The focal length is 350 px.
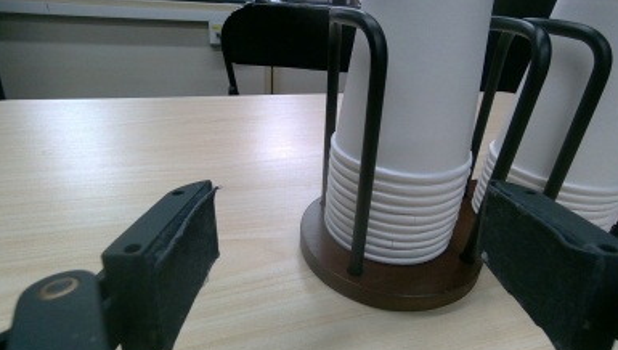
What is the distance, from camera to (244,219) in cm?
23.3

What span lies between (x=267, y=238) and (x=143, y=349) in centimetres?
15.0

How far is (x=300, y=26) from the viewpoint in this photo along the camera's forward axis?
920 millimetres

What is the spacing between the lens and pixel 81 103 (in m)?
0.433

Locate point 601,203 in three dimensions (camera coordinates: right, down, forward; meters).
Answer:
(0.153, 0.015, 0.178)

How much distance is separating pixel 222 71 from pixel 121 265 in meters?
1.547

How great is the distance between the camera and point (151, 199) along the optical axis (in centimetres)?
24.9

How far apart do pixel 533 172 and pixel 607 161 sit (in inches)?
1.26

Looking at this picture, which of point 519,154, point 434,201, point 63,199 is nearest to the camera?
point 434,201

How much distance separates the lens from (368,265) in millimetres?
181

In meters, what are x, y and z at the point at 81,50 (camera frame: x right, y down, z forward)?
(-0.857, -0.468, 1.316)

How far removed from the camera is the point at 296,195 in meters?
0.265

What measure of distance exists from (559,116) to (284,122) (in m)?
0.285

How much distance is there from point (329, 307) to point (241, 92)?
4.817 ft

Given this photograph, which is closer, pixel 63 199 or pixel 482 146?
pixel 63 199

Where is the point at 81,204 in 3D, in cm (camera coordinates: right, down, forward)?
(-15.6, 2.0, 23.9)

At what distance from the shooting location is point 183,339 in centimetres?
15.2

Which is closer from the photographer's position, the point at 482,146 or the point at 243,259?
the point at 243,259

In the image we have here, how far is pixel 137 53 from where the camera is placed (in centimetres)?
137.8

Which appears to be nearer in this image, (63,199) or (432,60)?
(432,60)

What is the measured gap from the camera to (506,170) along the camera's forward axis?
0.159m

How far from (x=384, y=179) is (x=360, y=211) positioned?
0.019 metres

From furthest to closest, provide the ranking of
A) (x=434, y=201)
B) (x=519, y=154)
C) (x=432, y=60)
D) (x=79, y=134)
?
(x=79, y=134) > (x=519, y=154) > (x=434, y=201) > (x=432, y=60)
